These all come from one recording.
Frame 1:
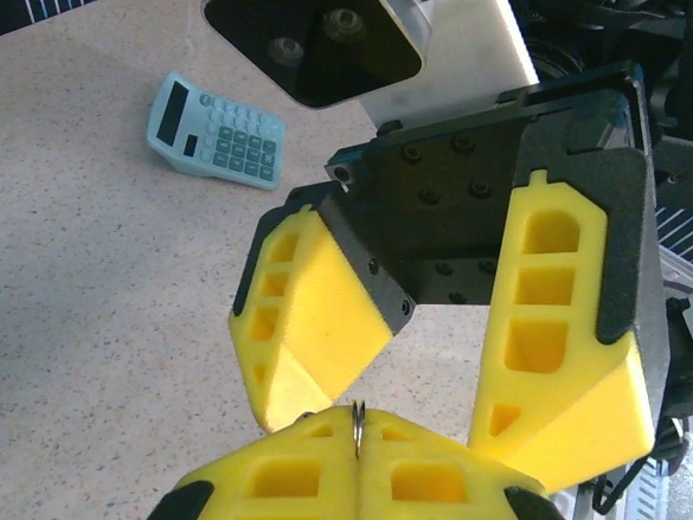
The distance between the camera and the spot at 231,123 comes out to 53.5 cm.
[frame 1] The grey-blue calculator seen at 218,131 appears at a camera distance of 52.1 cm.
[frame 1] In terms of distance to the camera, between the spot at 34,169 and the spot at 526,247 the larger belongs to the spot at 34,169.
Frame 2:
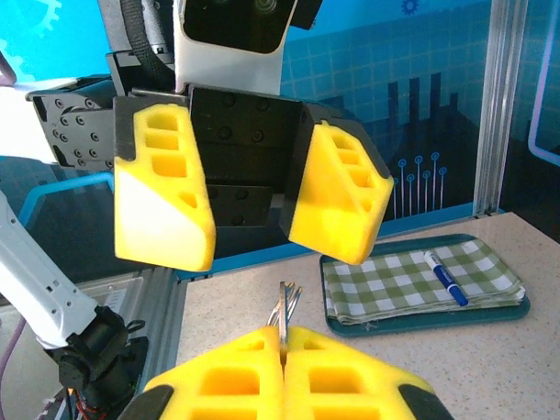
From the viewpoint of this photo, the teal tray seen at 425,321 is 54.7 cm away.
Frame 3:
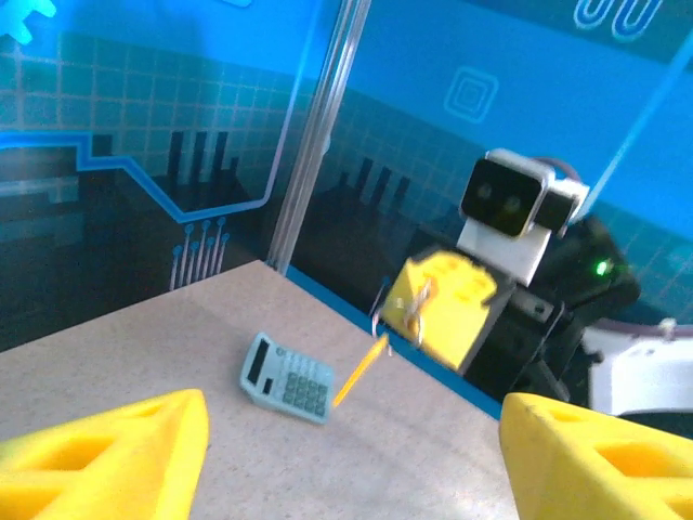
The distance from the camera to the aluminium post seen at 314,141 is 84.5 cm.
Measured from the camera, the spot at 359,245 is 89.0 cm away.
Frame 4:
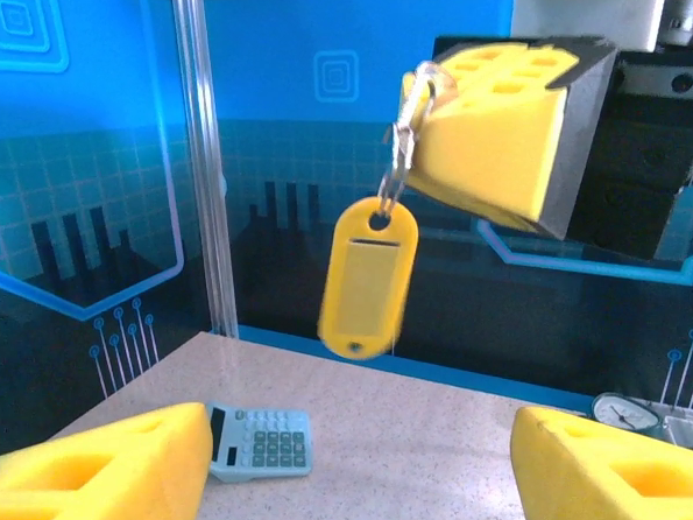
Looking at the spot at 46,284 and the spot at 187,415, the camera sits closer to the spot at 187,415.
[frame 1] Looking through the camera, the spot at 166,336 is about 39.9 cm away.
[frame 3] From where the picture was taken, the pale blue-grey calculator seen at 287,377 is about 64.3 cm away.
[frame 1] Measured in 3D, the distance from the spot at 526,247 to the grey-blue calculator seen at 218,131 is 48.5 cm.
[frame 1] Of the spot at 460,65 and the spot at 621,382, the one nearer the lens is the spot at 621,382.
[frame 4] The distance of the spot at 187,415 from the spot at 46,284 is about 64.6 cm.
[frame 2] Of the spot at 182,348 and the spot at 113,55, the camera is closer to the spot at 113,55.
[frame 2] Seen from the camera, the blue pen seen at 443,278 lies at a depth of 59.8 cm.
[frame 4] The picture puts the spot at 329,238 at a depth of 81.0 cm.
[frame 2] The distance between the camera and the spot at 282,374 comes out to 6.7 cm.
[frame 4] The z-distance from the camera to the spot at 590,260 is 65.0 cm.
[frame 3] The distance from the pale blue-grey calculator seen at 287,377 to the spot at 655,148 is 62.5 cm.
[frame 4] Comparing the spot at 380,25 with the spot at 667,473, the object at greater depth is the spot at 380,25.
